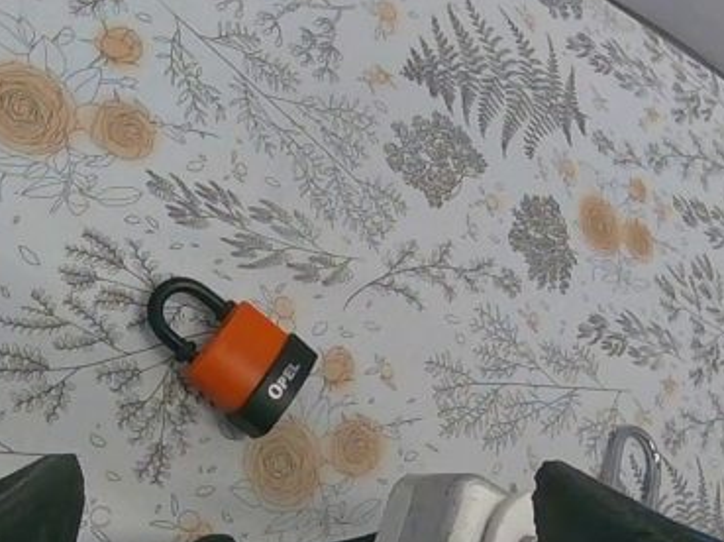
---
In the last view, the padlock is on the left.
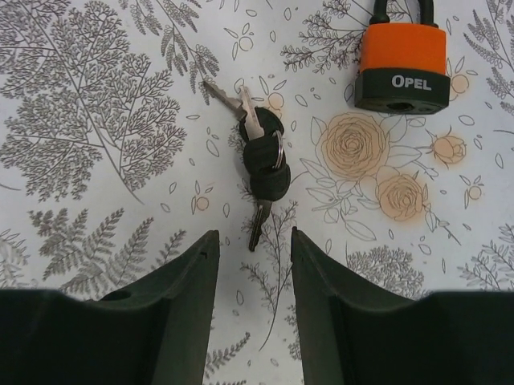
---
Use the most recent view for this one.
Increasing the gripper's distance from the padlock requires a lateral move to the left.
